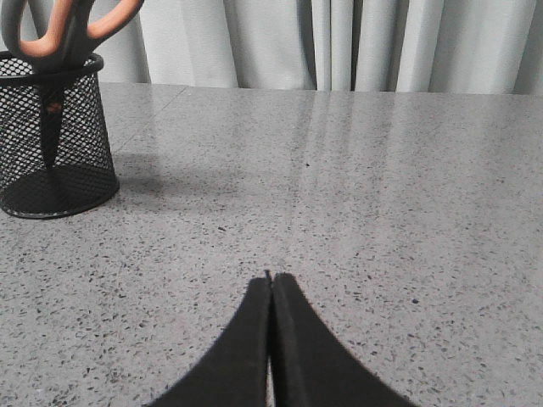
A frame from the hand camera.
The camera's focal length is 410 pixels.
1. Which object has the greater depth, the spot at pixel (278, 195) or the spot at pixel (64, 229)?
spot at pixel (278, 195)
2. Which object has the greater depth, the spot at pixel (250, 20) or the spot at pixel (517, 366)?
spot at pixel (250, 20)
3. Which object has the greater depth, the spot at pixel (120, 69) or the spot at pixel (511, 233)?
spot at pixel (120, 69)
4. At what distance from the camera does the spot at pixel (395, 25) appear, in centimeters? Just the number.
58.3
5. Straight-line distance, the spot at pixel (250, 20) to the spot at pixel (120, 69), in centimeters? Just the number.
20.3
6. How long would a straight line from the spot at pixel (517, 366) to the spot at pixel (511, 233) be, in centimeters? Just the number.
11.5
